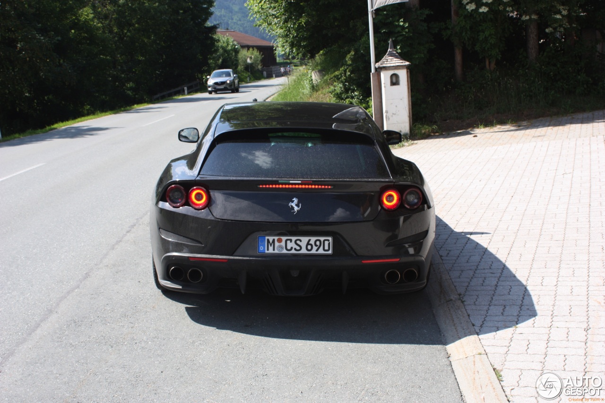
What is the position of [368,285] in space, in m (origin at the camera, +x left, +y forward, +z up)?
(-0.46, 4.32, -0.59)

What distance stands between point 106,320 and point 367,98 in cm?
1387

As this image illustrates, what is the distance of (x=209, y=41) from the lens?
2510 inches

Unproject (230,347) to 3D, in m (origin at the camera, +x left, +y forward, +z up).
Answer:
(0.47, 3.98, -0.95)

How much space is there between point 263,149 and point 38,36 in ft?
103

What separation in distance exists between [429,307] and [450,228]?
7.03 feet

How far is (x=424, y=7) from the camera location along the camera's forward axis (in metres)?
18.3

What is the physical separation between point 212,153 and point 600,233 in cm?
400

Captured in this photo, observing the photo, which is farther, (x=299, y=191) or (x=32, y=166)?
(x=32, y=166)

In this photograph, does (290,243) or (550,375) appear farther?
(290,243)

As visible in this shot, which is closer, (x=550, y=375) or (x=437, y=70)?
(x=550, y=375)

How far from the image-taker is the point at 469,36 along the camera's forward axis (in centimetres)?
1647

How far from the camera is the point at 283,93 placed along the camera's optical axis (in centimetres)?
3152

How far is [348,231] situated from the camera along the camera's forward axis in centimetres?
411

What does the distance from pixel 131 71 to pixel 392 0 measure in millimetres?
43423

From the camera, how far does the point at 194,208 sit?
13.8 feet

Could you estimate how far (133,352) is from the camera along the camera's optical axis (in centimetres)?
391

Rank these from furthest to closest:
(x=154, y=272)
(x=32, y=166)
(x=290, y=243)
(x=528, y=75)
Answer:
(x=528, y=75)
(x=32, y=166)
(x=154, y=272)
(x=290, y=243)

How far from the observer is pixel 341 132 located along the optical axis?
4.64 meters

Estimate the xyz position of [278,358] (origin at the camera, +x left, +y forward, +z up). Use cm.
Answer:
(15, 381, -98)

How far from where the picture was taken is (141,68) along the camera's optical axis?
2108 inches

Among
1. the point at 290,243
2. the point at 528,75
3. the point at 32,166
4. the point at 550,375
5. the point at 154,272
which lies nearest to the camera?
the point at 550,375

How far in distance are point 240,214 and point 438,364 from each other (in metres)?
1.57
